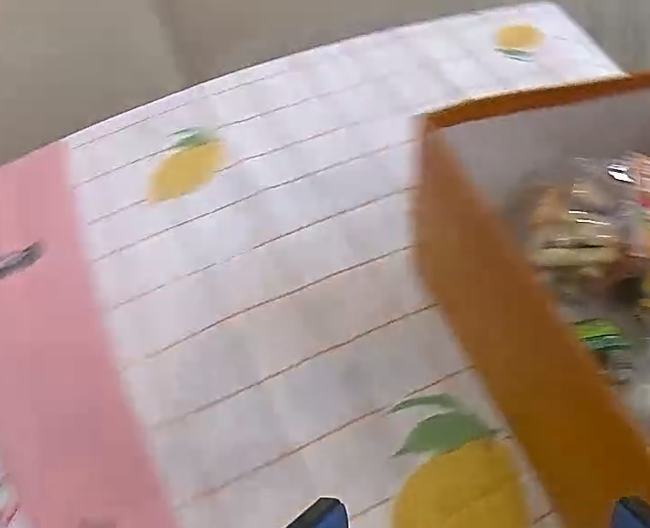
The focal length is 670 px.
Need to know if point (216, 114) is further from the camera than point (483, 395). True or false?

true

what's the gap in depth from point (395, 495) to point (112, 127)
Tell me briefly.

About 20.9 cm.

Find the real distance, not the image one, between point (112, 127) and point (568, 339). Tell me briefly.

That's roughly 41.5 cm.

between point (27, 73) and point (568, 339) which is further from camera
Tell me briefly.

Point (27, 73), by depth.

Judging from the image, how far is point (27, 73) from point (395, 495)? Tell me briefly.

Somewhere around 52.6 cm.

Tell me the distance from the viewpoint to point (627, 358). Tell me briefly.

The depth is 30.2 cm.

